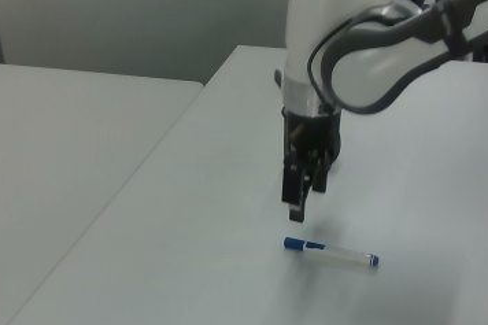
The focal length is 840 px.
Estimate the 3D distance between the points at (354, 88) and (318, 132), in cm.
17.1
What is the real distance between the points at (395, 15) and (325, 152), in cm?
24.4
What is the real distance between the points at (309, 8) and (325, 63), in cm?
9.0
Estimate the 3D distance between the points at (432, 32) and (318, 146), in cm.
26.8
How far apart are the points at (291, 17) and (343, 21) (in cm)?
6.6
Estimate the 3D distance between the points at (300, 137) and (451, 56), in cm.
26.9
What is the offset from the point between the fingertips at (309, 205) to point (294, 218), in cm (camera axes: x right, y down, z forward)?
-2.8, 2.3, -4.1
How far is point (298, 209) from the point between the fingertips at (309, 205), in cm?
6.1
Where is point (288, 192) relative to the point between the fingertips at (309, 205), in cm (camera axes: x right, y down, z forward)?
-4.0, -1.1, -7.4
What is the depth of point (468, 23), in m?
0.902
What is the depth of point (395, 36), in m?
0.936
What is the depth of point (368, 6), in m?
1.028
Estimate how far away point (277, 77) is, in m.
1.188
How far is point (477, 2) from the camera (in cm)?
88.9
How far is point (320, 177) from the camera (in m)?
1.273
